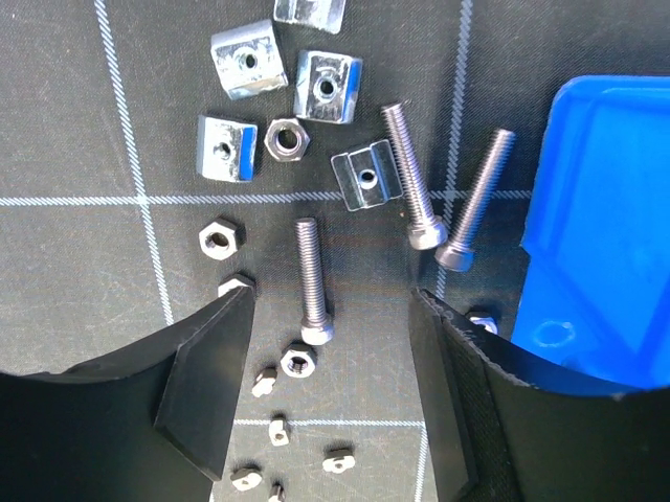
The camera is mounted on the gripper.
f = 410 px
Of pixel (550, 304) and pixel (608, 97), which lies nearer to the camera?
Pixel (608, 97) sits closer.

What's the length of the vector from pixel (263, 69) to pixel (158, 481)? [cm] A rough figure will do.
I'd say 11 centimetres.

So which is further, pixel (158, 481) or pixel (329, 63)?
I'd go with pixel (329, 63).

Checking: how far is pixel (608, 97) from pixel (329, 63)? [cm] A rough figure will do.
It comes to 8 centimetres.

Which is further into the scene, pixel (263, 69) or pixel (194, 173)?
Pixel (194, 173), by depth.

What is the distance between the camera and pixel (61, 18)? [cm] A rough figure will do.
Approximately 12 centimetres.

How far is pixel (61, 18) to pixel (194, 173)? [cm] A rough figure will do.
About 6 centimetres.

